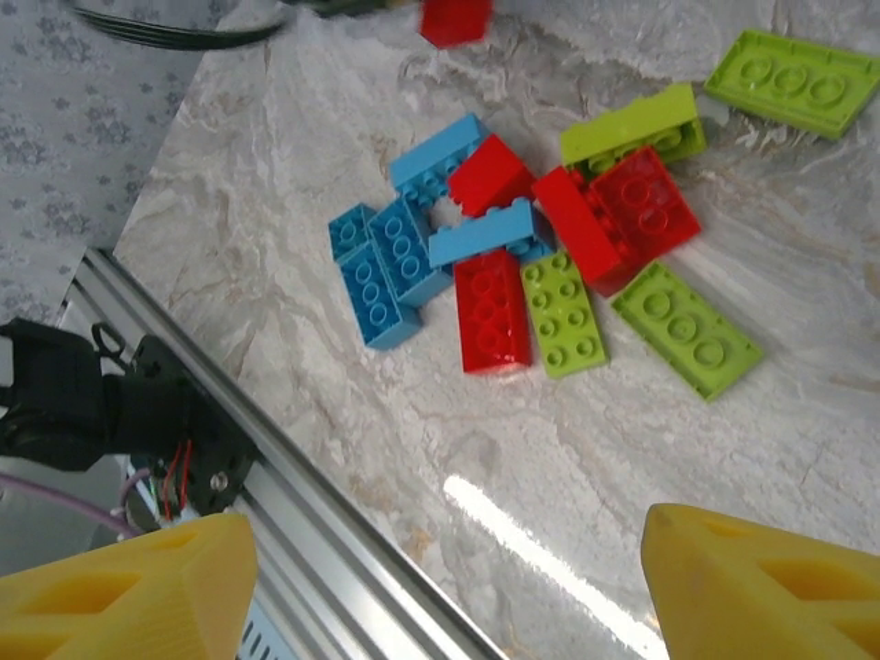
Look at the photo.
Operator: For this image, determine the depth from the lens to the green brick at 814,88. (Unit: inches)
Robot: 9.2 inches from the camera.
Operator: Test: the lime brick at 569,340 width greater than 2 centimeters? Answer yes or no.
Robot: Yes
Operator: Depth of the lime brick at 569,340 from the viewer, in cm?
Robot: Looks like 27.3 centimeters.
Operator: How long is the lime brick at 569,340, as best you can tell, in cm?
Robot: Roughly 6.3 centimeters.
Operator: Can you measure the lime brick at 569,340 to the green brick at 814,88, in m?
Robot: Somewhere around 0.154 meters.
